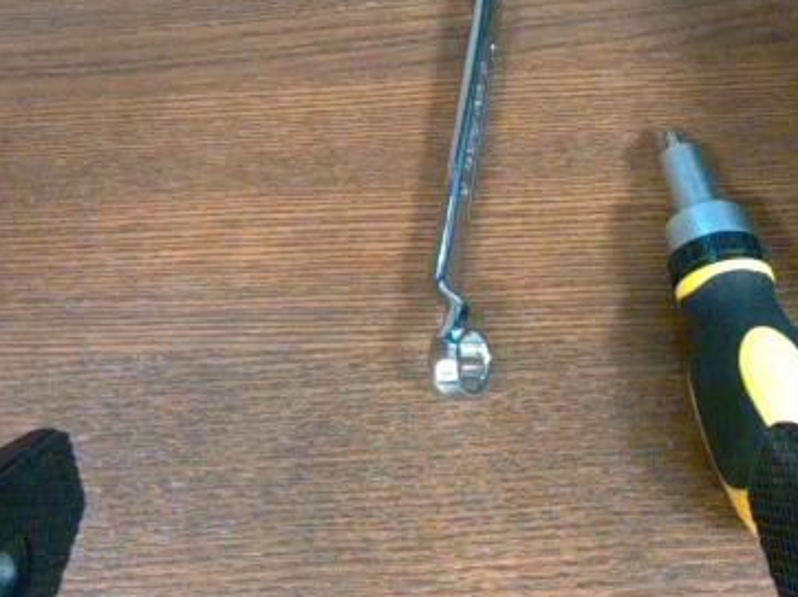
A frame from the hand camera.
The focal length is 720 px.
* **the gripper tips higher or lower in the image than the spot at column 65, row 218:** lower
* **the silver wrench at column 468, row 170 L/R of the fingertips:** right
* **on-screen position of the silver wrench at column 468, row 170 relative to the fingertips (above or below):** above
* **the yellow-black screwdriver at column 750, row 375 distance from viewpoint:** 160 mm
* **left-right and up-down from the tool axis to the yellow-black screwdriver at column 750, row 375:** 75 mm right and 31 mm down
